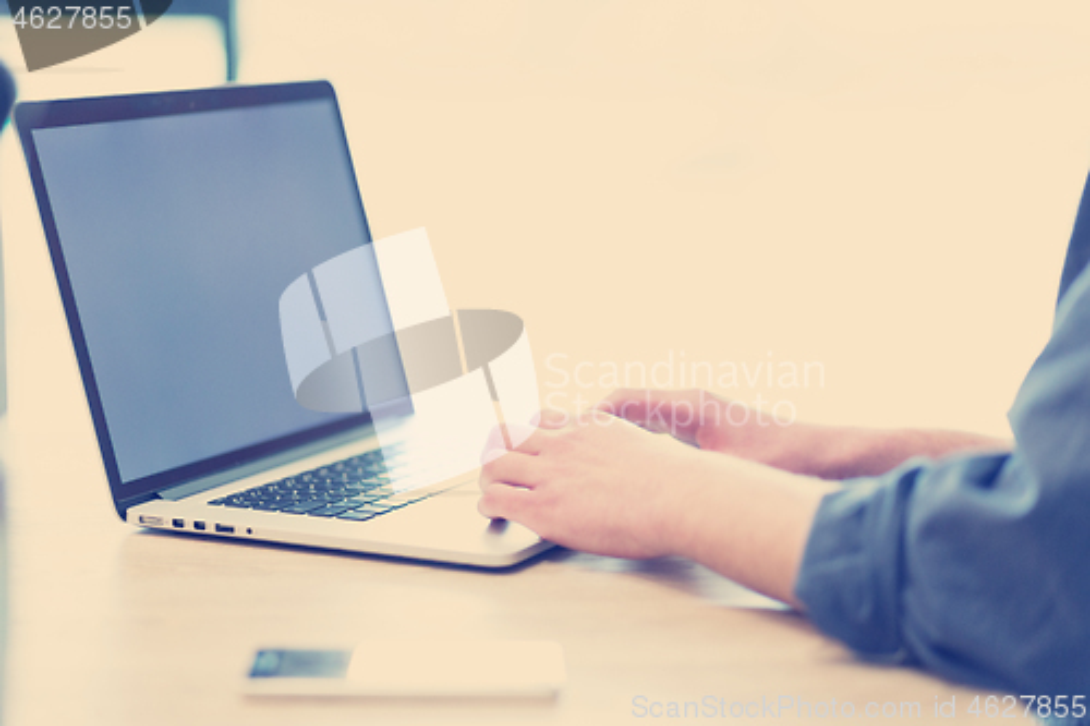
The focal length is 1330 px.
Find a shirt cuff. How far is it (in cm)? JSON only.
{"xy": [860, 563], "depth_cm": 66.0}
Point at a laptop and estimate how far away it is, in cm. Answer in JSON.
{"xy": [212, 321], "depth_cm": 97.4}
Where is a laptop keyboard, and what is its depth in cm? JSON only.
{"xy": [334, 489], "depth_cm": 89.2}
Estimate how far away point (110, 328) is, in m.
0.890
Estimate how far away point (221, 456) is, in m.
0.949
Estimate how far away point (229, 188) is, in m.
1.009
